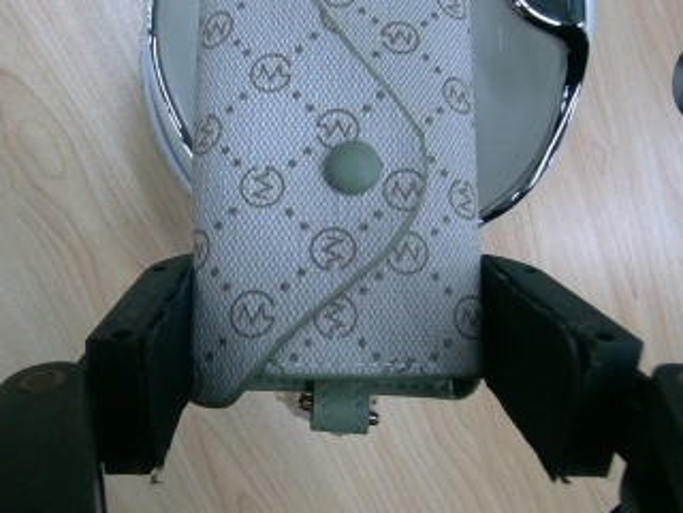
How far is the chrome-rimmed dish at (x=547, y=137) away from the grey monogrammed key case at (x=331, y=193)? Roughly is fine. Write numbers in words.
nine centimetres
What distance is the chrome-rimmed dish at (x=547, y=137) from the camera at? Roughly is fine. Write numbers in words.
fourteen centimetres
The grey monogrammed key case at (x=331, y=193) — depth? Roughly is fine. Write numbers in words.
nine centimetres
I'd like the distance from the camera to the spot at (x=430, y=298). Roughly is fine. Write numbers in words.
nine centimetres
